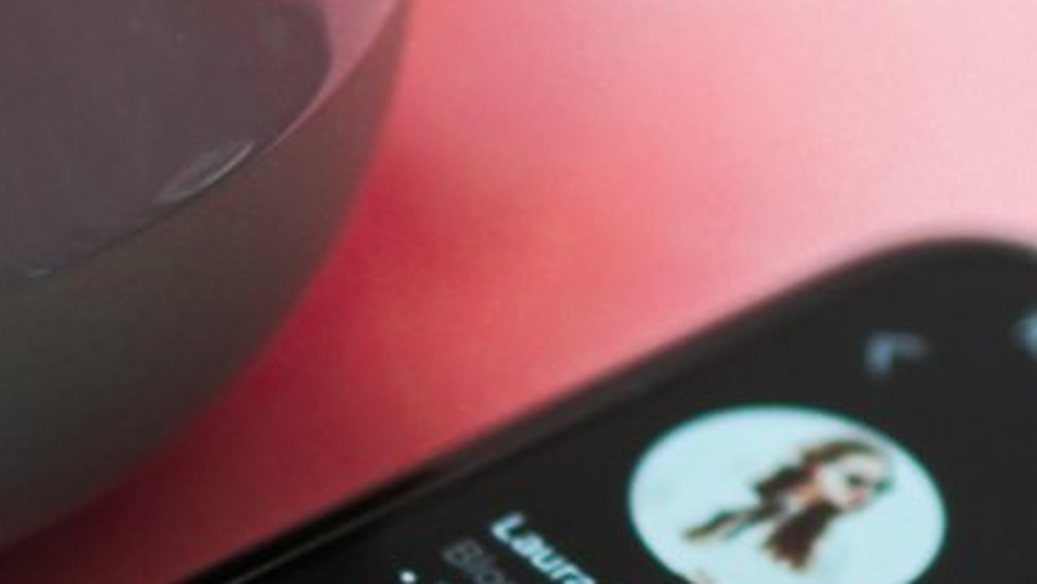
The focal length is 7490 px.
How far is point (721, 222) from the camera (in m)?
0.402
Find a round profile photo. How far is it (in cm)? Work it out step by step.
Position in the image: (786, 508)
Edge pixels: (627, 491), (942, 531)
Span in pixels = sqrt((942 - 627)**2 + (531 - 491)**2) = 318 px
Real span ~ 1.5 cm
Distance from the camera = focal length * real span / span in pixels = 7490 * 1.5 / 318 = 35.3 cm
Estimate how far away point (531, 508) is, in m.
0.362
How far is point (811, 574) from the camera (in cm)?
36.0
